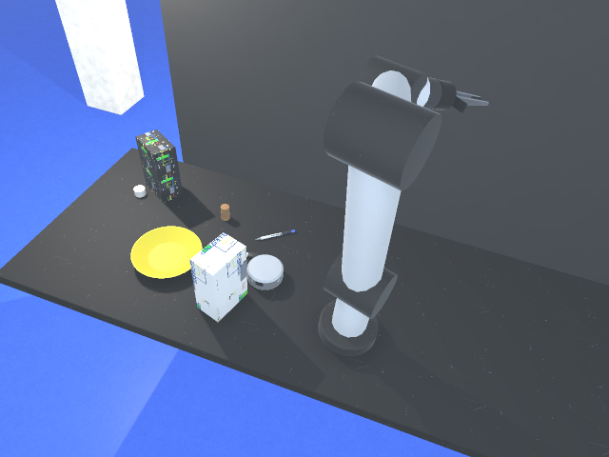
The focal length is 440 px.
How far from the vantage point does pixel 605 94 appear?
1.079 m

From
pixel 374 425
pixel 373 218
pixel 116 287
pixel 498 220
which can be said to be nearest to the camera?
pixel 373 218

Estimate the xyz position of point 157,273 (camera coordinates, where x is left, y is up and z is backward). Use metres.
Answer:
(0.340, -0.105, -1.019)

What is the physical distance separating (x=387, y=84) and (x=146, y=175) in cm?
78.2

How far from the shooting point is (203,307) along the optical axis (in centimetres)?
95.9

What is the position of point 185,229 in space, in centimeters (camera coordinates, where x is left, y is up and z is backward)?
(29.9, -0.4, -110.2)

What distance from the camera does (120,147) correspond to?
8.859 ft

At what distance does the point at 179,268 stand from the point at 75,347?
1.039 m

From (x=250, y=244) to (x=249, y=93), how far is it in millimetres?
555

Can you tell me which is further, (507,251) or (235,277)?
(507,251)

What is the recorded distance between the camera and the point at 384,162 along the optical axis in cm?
49.1

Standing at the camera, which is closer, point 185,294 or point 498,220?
point 185,294

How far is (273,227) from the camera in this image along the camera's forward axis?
116.8cm

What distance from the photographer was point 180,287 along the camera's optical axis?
3.318 ft

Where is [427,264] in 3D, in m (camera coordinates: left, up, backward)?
(-0.314, -0.091, -1.121)

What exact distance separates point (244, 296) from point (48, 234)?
0.521 m

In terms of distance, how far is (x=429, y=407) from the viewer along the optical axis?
863 millimetres

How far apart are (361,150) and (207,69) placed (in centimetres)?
105.7

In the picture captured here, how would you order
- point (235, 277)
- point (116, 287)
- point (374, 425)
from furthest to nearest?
1. point (374, 425)
2. point (116, 287)
3. point (235, 277)

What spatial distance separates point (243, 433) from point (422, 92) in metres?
1.330

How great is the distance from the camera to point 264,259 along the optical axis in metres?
1.043

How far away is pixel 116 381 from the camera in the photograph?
1695 millimetres

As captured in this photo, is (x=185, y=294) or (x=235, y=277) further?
(x=185, y=294)
